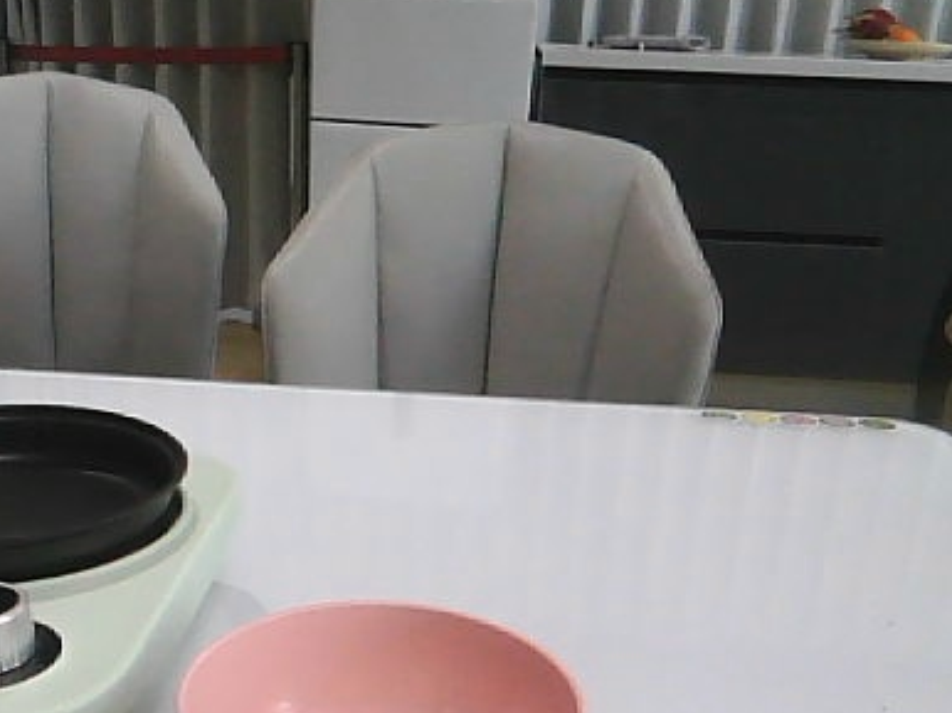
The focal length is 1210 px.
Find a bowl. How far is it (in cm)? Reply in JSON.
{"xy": [351, 677], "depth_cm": 43.9}
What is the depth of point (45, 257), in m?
1.777
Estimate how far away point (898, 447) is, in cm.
83.5
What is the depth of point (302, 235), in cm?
128.7
